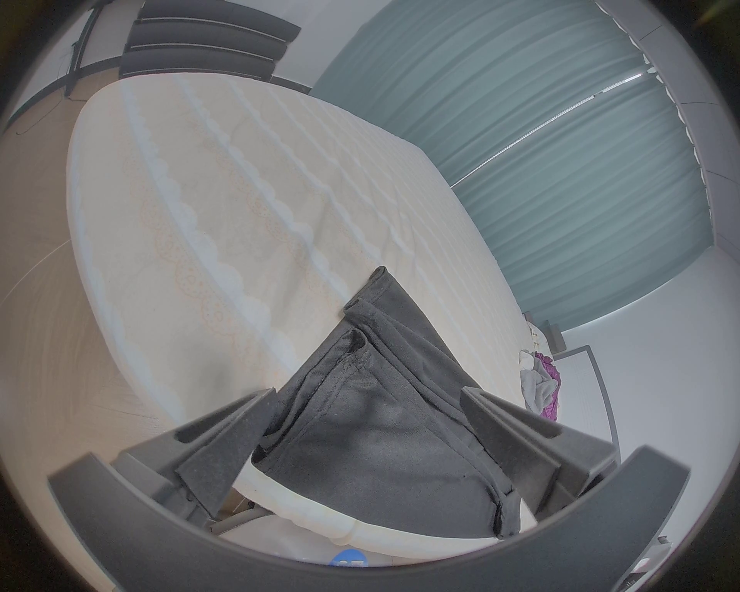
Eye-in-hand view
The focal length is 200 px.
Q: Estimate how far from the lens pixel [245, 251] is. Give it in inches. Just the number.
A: 5.0
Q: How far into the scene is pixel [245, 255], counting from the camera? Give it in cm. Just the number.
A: 12.5
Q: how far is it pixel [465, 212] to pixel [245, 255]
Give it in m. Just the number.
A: 1.253
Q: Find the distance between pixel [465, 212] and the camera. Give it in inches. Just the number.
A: 42.3
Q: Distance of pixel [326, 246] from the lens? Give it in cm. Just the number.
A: 18.6
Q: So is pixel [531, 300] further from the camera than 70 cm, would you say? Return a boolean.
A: True
